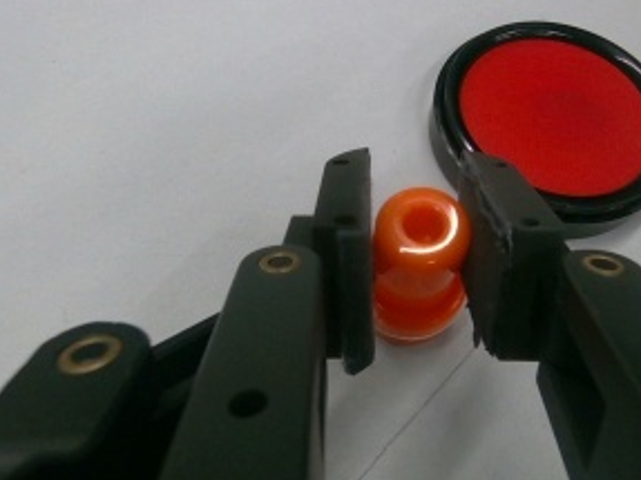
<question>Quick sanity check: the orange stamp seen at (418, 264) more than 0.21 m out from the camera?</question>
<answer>no</answer>
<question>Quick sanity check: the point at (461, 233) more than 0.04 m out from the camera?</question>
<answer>yes</answer>
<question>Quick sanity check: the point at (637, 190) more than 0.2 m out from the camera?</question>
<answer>no</answer>
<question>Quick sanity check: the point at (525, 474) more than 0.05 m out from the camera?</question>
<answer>yes</answer>
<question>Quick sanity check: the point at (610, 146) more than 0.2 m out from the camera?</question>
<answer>no</answer>
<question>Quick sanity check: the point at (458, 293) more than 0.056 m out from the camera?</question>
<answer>yes</answer>
